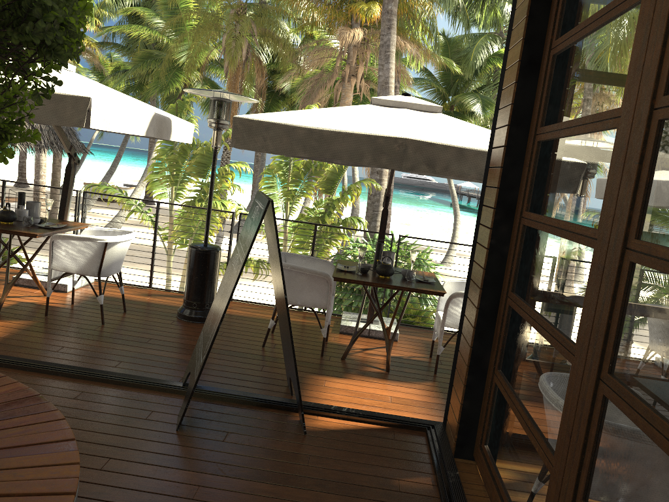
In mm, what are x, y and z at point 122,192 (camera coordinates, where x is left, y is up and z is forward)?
(4364, 976, 11923)

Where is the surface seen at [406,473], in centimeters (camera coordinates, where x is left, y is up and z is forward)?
(-40, -130, 322)

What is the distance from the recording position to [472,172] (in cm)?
388

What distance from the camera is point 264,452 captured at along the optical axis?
3.24 metres

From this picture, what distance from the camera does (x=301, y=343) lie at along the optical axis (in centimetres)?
528

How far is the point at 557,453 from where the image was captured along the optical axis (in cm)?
220

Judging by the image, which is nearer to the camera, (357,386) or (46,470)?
(46,470)

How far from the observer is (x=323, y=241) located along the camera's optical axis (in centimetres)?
1083

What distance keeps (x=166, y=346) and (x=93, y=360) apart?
63 centimetres

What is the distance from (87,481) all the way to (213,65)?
29.4 m

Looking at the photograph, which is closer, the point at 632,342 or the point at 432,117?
the point at 632,342

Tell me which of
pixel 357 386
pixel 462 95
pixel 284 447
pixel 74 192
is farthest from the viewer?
pixel 74 192

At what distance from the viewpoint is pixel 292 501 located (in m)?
2.81

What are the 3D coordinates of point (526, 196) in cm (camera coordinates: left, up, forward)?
(-105, 24, 316)

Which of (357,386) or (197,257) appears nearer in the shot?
(357,386)

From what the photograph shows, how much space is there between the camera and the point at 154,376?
408 centimetres

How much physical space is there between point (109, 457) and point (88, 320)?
2392mm

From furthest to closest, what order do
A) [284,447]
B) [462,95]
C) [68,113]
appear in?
[462,95] → [68,113] → [284,447]

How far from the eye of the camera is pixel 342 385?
14.4ft

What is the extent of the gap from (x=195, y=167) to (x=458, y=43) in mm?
25771

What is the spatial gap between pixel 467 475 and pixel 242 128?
2589 millimetres

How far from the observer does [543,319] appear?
2606mm

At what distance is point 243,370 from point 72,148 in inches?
130
